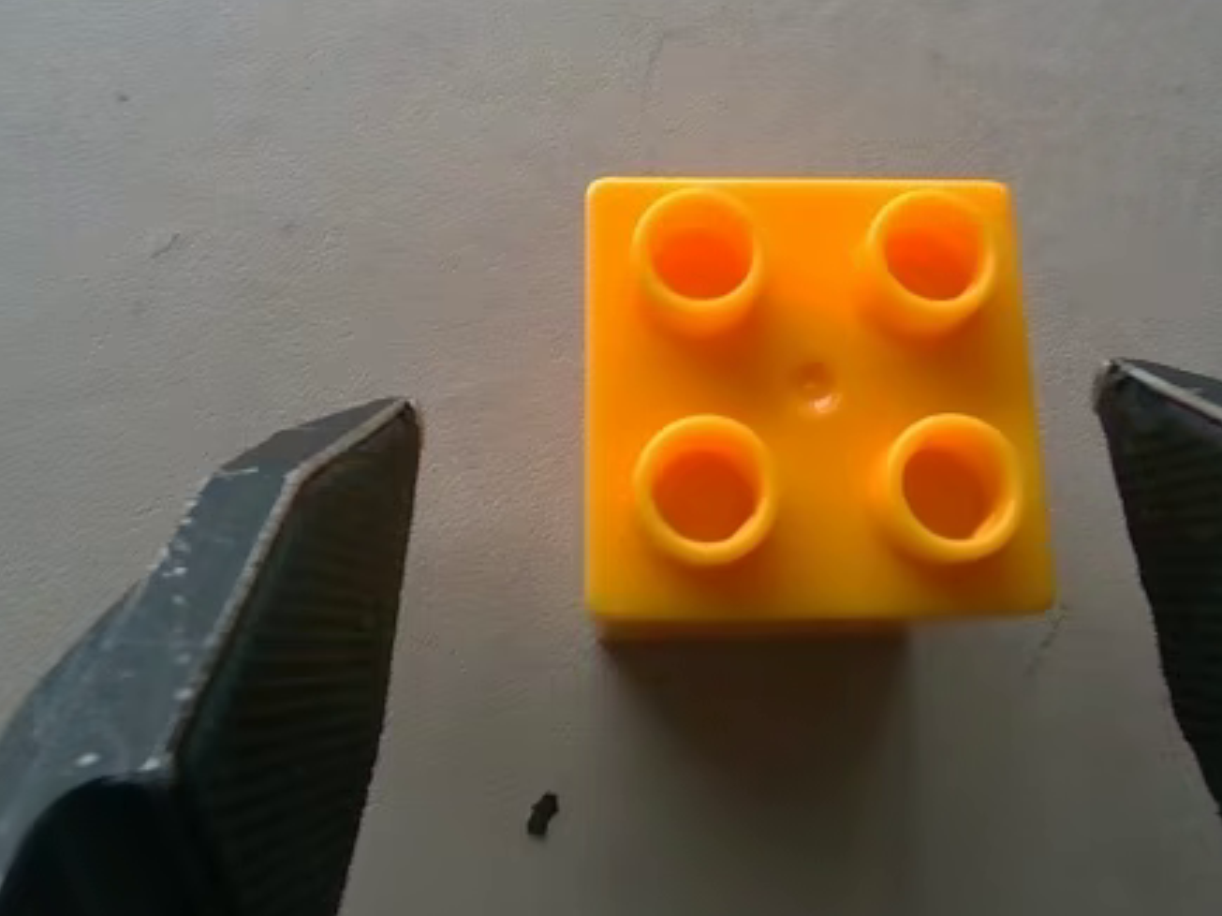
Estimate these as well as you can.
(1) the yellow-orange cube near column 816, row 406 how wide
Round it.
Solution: Roughly 4 centimeters.
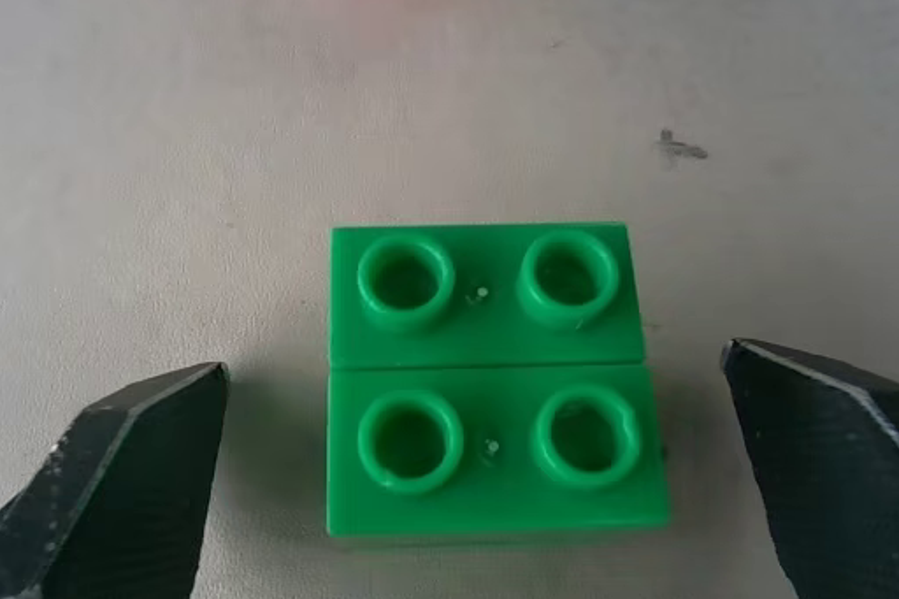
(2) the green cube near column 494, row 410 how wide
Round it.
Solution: Roughly 4 centimeters.
